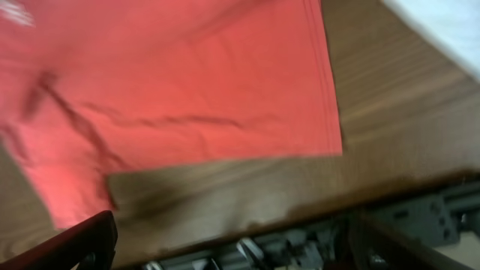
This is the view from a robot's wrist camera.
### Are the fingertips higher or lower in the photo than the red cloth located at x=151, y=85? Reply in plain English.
The fingertips are lower in the photo.

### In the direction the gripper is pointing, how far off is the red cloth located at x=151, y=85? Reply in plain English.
That'd be 296 millimeters.

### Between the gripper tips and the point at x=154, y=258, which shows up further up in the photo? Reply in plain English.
In the photo, the gripper tips appear further up.

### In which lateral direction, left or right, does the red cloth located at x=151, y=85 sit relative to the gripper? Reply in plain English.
Left, as far as I can tell.

